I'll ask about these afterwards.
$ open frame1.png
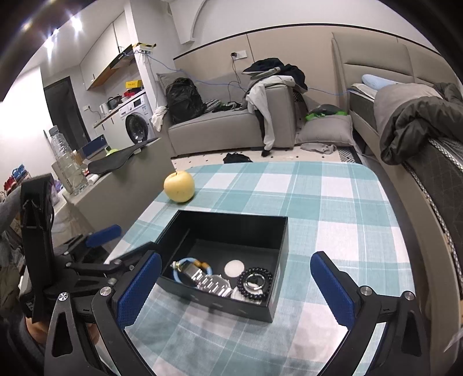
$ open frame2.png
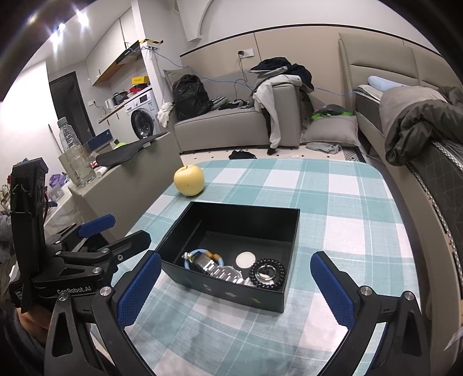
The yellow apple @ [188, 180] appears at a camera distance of 39.5cm.
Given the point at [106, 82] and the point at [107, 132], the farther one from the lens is the point at [106, 82].
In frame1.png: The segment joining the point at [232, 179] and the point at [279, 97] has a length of 95.8cm.
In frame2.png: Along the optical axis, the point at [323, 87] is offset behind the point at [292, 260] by 118.3cm.
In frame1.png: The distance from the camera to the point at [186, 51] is 155.4cm.
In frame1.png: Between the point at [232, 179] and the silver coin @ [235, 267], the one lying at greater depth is the point at [232, 179].
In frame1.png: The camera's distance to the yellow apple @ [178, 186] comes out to 38.7cm.
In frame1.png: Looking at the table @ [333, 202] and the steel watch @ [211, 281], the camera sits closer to the steel watch.
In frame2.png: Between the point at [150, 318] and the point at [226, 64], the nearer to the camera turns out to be the point at [150, 318].
